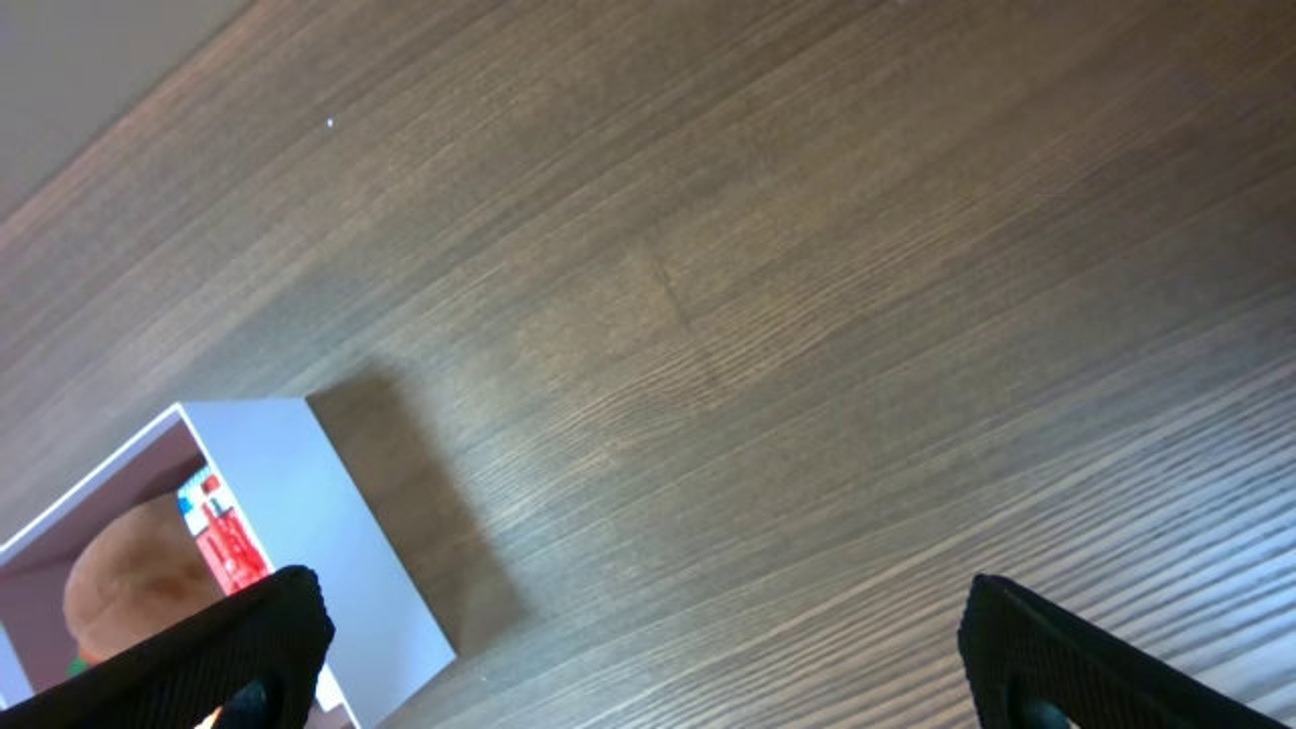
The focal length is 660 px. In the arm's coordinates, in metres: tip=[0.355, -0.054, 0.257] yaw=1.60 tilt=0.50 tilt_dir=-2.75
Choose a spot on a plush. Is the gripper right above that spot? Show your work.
Plush: at (142, 584)
Going straight down, the gripper lands at: (738, 443)
Offset right in the picture: about -0.309 m
Offset up in the picture: about -0.075 m
Picture right, in the arm's axes = (cos(yaw), sin(yaw)) = (cos(1.60), sin(1.60)) = (-0.029, 1.000)
Picture up, in the arm's axes = (-sin(yaw), cos(yaw)) = (-1.000, -0.029)
Move = offset right * picture right + offset up * picture up = -0.309 * (-0.029, 1.000) + (-0.075) * (-1.000, -0.029) = (0.084, -0.307) m
New position = tip + move = (0.355, -0.054) + (0.084, -0.307) = (0.439, -0.361) m
Distance to move = sqrt(0.084^2 + (-0.307)^2) = 0.318 m
Lined up (within 0.02 m)? 0.318 >= 0.02, so no
